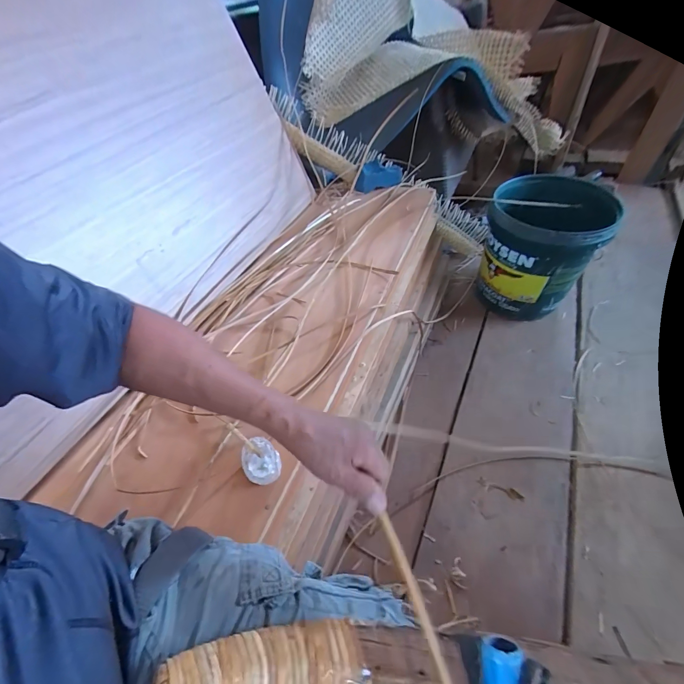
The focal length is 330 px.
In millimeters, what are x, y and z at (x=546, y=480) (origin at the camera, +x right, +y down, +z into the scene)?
(458, 311, 734)

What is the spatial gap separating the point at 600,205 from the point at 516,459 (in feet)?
2.450

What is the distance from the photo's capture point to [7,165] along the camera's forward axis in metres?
0.466

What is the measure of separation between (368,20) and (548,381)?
1.213m

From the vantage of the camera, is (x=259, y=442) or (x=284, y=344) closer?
(x=259, y=442)

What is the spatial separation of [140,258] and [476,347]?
89.1cm

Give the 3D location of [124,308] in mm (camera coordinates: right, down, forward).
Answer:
(-205, -32, 309)

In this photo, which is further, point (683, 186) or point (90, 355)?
point (683, 186)

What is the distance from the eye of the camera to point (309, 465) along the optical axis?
322 mm

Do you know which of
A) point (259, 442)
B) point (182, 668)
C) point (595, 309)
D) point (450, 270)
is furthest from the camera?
point (450, 270)

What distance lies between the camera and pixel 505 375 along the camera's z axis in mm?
929

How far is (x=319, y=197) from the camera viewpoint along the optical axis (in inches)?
37.66

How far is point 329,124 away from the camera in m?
0.935

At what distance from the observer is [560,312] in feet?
3.462

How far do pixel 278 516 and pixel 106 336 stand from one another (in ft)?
1.140

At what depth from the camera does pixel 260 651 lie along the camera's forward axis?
0.257 m

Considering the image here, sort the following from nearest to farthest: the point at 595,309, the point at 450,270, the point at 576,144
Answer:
the point at 595,309 < the point at 450,270 < the point at 576,144

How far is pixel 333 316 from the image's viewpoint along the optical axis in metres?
0.640

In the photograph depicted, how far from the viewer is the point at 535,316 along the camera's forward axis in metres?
1.042

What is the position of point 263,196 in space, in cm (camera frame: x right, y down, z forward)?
(-19.8, -36.6, 82.3)

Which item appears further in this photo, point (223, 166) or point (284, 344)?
point (223, 166)

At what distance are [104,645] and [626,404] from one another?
105.5 cm

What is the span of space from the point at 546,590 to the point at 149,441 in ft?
2.439
